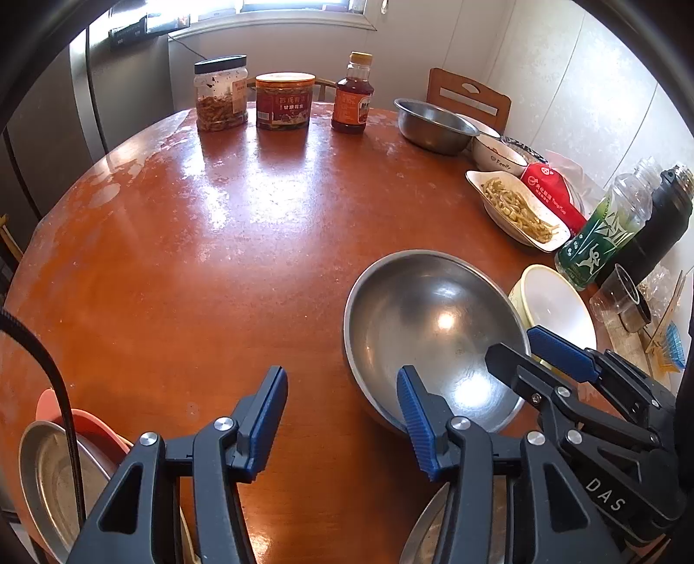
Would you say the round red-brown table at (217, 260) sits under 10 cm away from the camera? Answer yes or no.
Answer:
no
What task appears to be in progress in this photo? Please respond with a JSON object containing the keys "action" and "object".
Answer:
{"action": "handling", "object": "metal bowl"}
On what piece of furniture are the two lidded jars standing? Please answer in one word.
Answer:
Table
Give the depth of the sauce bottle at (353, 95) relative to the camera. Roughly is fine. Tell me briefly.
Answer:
Around 33 cm.
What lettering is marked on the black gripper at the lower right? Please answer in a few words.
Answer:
The white letters "DAS"
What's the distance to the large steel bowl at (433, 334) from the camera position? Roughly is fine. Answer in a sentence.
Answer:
I'd estimate 16 cm.
